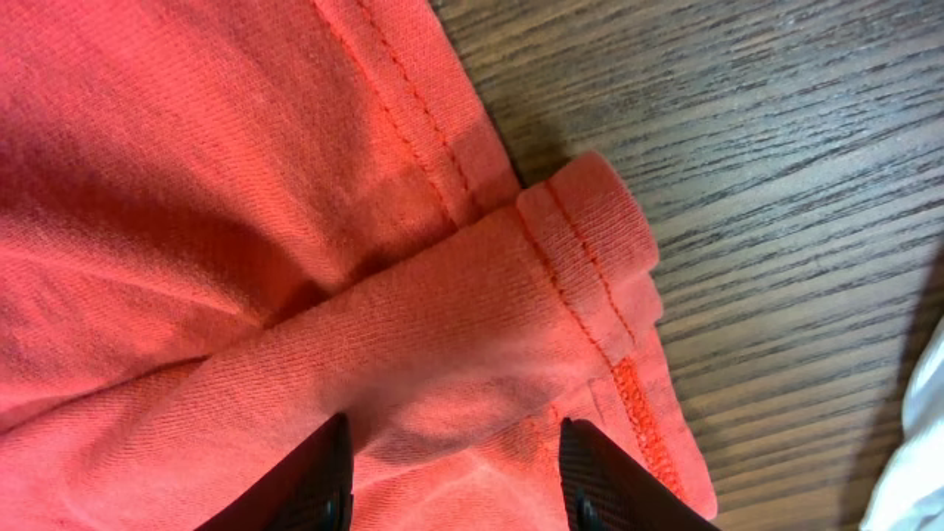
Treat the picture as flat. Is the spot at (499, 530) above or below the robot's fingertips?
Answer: The spot at (499, 530) appears below the robot's fingertips in the picture.
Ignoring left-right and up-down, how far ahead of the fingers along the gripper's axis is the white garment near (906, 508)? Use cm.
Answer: 2.4 cm along the approach axis.
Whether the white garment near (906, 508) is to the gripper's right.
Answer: yes
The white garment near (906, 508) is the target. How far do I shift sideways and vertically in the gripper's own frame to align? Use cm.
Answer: You'd move 12.5 cm right and 4.9 cm down.
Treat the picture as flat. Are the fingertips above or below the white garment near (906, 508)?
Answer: The fingertips appear above the white garment near (906, 508) in the picture.
